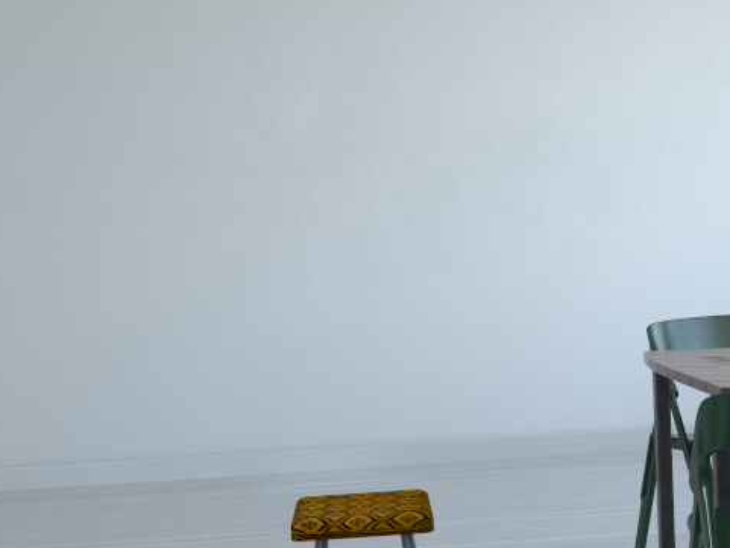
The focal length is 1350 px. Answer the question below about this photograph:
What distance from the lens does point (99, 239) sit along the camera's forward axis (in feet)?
25.8

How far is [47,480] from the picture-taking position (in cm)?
788

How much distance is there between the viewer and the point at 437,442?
7.87m

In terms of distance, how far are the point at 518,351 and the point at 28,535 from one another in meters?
2.93

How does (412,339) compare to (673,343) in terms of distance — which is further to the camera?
(412,339)

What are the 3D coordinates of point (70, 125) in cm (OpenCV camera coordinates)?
(-164, -83, 783)

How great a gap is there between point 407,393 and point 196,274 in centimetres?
139

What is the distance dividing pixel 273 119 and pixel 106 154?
96 centimetres

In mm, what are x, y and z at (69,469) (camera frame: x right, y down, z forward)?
(-1690, 1129, 7875)

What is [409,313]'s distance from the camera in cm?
787

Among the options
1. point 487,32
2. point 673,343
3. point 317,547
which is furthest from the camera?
point 487,32

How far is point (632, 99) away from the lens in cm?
783

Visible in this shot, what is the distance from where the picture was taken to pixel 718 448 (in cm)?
309

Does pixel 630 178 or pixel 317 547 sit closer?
pixel 317 547

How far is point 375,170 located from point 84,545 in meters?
2.76

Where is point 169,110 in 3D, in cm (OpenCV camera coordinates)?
(-109, -92, 783)

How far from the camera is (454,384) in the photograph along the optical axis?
7.89m

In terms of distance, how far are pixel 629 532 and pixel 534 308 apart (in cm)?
225

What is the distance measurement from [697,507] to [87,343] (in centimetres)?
523

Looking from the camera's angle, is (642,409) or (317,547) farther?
(642,409)

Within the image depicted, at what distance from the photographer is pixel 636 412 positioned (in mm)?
7888

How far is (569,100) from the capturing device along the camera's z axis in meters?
7.83

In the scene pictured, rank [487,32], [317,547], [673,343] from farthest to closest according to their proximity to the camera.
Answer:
1. [487,32]
2. [673,343]
3. [317,547]
